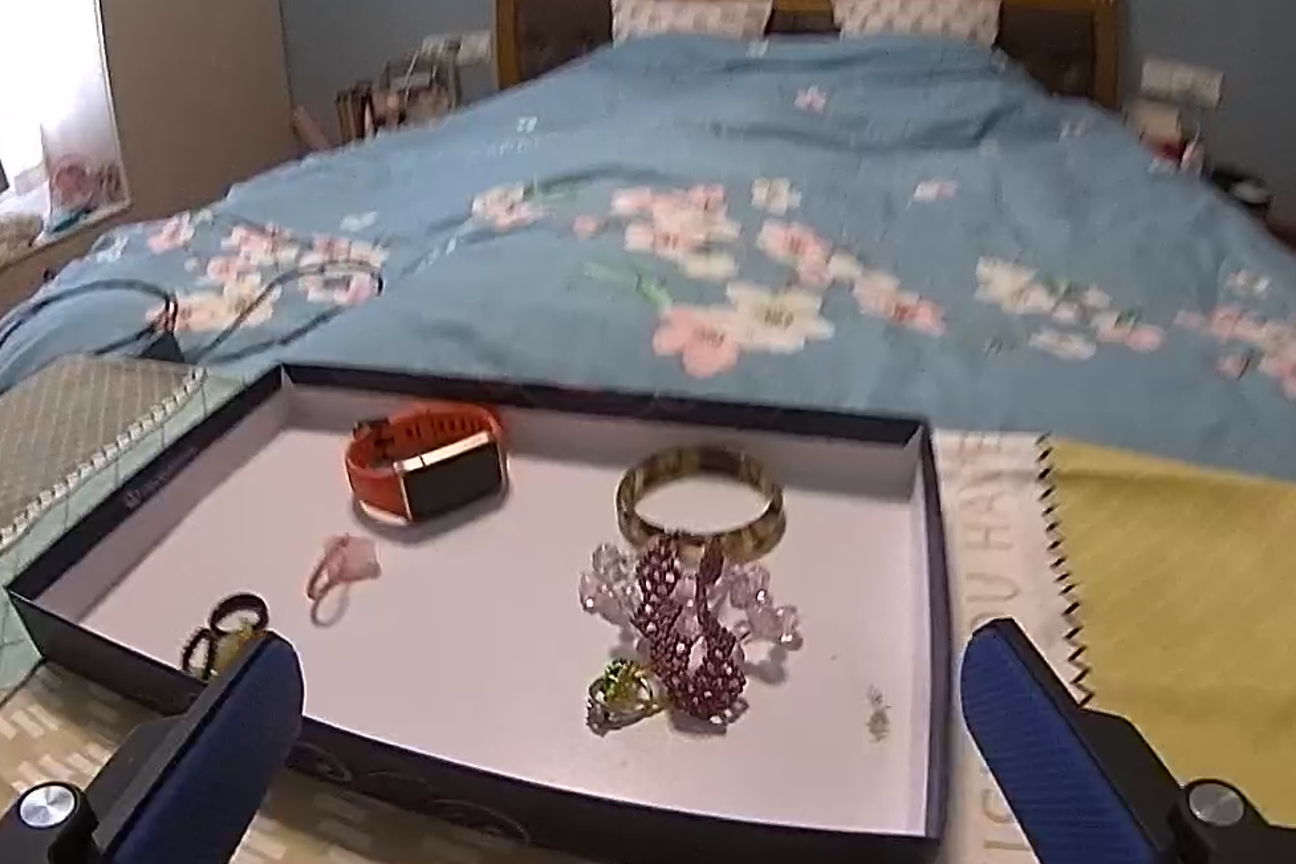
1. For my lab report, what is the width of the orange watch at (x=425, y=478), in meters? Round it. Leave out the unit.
0.06
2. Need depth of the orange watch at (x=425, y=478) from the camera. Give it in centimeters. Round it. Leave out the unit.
30
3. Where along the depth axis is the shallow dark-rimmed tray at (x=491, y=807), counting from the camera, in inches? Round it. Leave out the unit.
7
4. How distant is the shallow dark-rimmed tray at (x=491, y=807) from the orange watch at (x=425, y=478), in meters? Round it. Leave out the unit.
0.15
